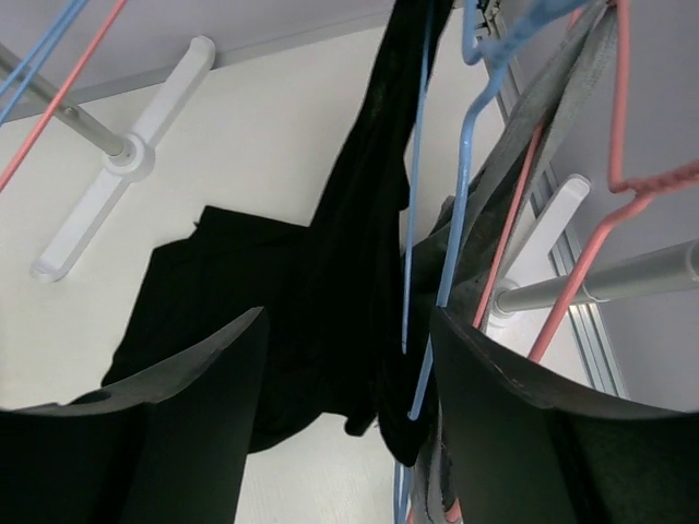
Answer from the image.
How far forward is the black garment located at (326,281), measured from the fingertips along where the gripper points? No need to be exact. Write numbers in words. two hundred twenty-two millimetres
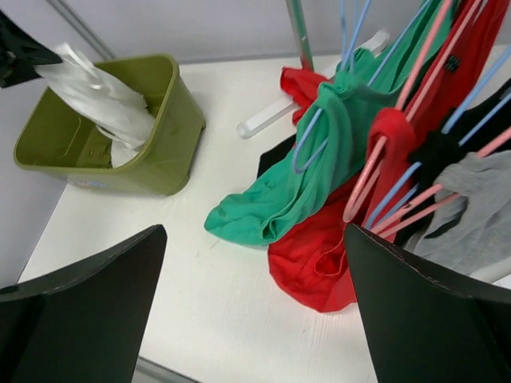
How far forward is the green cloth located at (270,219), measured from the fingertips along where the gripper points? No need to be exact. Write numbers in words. one hundred seventy-eight millimetres
